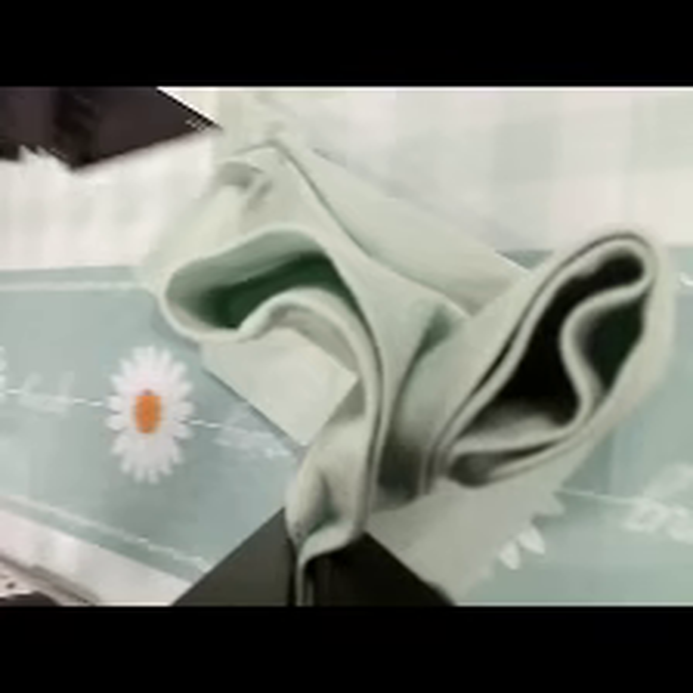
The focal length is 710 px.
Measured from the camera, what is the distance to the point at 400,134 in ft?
1.569

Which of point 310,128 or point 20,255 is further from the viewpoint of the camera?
point 20,255

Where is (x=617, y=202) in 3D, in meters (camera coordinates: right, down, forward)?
(0.174, -0.100, 0.391)

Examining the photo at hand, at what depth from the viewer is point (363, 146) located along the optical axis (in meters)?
0.496

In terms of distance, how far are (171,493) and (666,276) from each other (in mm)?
410

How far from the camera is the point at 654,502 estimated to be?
1.214ft

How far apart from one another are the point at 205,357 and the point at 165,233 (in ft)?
0.426

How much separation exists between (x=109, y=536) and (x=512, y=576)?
384mm

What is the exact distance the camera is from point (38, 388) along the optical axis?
2.450 feet

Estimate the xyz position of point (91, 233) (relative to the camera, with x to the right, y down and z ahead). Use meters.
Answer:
(-0.209, -0.151, 0.707)

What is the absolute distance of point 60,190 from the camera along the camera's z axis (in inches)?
29.48

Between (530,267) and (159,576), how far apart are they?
0.395 metres

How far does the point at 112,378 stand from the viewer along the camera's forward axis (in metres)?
0.668

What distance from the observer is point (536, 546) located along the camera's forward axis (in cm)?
40.5

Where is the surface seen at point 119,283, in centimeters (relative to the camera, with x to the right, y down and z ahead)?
(-17.2, -9.7, 67.2)

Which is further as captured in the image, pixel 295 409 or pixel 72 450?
pixel 72 450

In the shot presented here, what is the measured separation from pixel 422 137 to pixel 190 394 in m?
0.276

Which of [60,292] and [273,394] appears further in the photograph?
[60,292]

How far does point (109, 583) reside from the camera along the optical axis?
0.647 m

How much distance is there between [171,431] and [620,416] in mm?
365

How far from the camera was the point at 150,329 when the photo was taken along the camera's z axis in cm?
63.8
